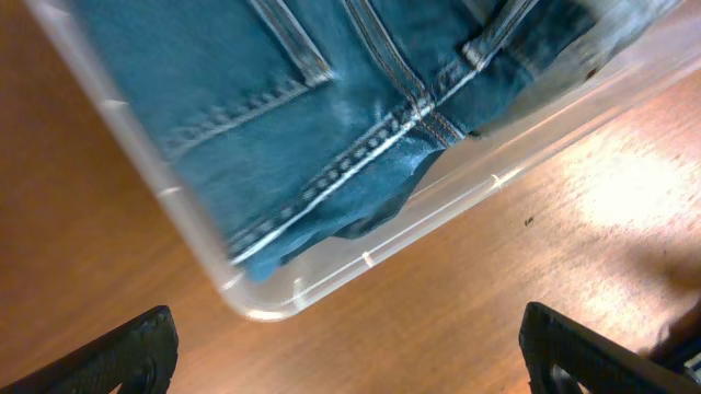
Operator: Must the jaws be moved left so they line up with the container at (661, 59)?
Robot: no
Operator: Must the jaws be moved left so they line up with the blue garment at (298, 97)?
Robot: yes
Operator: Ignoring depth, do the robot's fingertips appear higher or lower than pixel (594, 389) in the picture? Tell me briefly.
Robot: The robot's fingertips are higher in the picture.
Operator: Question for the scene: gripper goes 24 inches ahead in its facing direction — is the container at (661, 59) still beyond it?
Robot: no
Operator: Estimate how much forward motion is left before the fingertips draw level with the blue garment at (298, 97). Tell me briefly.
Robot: 4.5 inches from the fingertips.
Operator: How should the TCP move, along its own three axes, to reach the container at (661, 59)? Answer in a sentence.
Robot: Shift 11.4 inches right, 1.7 inches up and 11.2 inches forward.
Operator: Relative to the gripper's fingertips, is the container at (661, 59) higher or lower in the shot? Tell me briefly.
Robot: In the shot, the container at (661, 59) appears higher than the gripper's fingertips.
